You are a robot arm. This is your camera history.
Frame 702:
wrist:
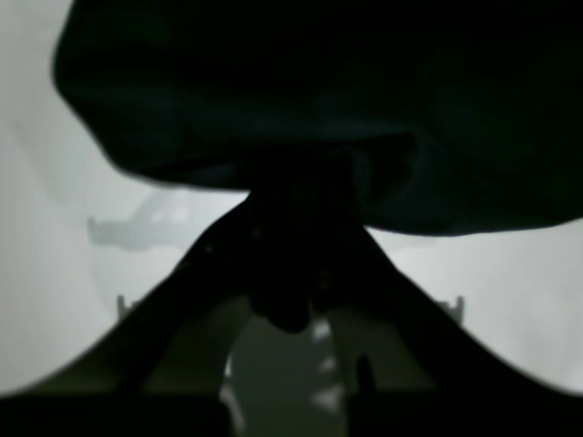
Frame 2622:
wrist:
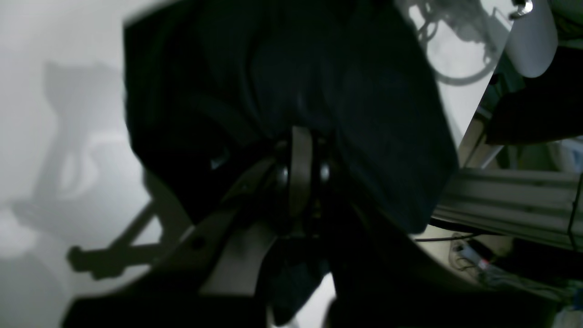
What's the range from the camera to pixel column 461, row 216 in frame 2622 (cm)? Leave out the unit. 30.5
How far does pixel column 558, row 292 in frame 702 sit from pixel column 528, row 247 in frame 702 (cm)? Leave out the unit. 2.7
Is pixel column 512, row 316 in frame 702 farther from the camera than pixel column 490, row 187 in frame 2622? No.
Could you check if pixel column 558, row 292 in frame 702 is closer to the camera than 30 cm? Yes.
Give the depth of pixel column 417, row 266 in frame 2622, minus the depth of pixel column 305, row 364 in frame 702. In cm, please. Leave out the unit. -10.5
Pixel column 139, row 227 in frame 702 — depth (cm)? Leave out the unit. 16.1
